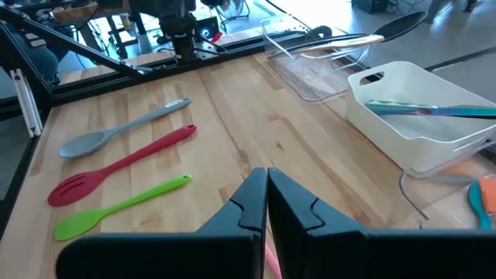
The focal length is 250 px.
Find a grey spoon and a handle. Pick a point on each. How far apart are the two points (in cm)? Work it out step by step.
Grey spoon: pixel (85, 143), depth ≈ 49.7 cm
Handle: pixel (174, 183), depth ≈ 40.5 cm
Difference across the image ≈ 21.3 cm
Depth difference = 49.7 - 40.5 = 9.2 cm
Total distance = √(difference across the image² + depth difference²) = √(21.3² + 9.2²) = 23.2 cm
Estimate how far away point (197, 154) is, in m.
0.46
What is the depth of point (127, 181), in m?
0.42
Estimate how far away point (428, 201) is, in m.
0.35
